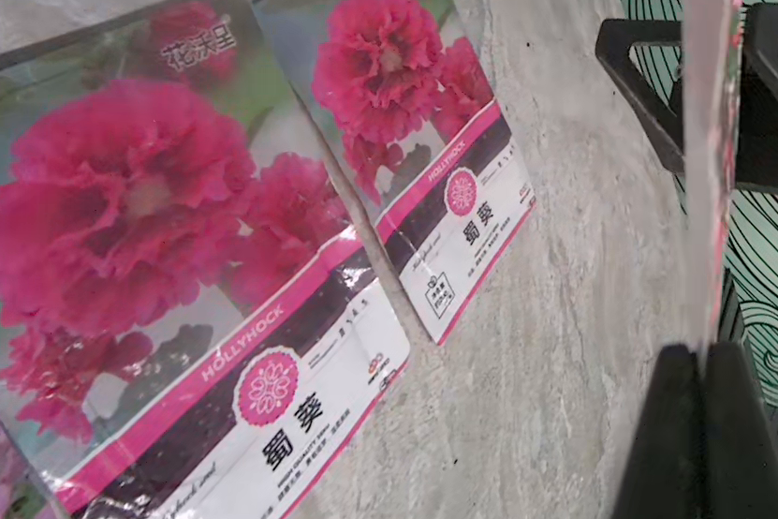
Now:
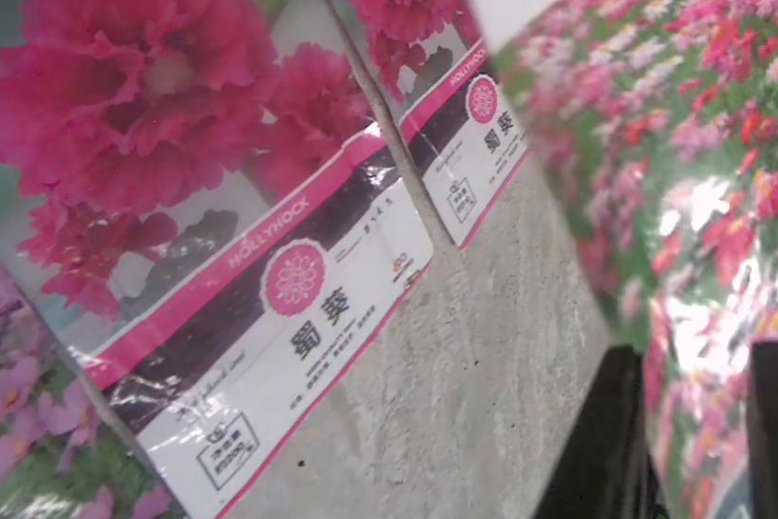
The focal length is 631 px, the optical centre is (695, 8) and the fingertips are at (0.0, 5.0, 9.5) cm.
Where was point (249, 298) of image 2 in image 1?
[221, 411]
